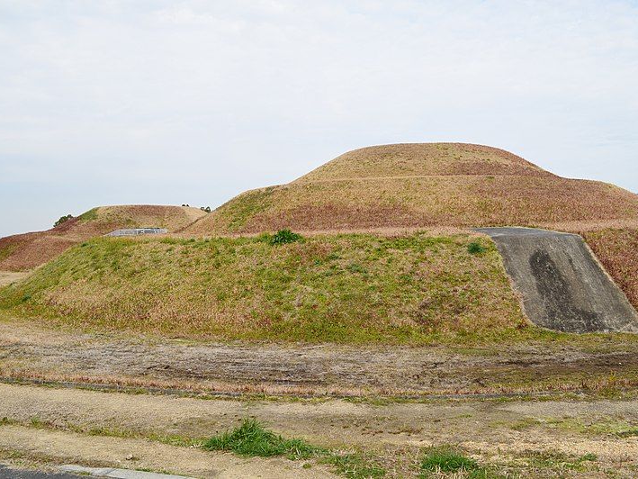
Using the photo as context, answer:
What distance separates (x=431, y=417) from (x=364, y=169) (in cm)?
5806

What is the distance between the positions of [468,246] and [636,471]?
24.2 metres

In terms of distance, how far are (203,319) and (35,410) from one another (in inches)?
517

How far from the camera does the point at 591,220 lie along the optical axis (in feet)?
151

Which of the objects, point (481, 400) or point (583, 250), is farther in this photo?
point (583, 250)

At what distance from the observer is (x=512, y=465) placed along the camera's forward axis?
10.9 metres

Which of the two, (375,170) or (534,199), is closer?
(534,199)

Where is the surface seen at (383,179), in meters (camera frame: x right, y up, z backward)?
(8.03, 7.42, -59.42)

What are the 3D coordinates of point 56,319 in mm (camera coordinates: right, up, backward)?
(-17215, -5215, -31551)

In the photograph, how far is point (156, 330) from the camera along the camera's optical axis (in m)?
28.0

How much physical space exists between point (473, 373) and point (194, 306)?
17343 millimetres

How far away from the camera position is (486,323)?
26.2 meters

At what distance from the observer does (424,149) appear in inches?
3042

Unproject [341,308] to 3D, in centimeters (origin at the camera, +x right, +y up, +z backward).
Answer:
(131, -400, -2787)

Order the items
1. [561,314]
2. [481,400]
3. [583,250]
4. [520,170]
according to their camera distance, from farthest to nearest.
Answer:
[520,170]
[583,250]
[561,314]
[481,400]

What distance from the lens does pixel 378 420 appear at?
14.5 meters

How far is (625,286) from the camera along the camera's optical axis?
1180 inches

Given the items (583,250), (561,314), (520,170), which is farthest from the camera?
(520,170)

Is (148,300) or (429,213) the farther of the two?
(429,213)

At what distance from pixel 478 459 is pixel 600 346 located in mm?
16222

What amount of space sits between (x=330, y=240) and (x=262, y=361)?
52.0 ft

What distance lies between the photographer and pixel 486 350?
75.6 feet

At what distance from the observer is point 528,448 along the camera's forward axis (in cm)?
1195
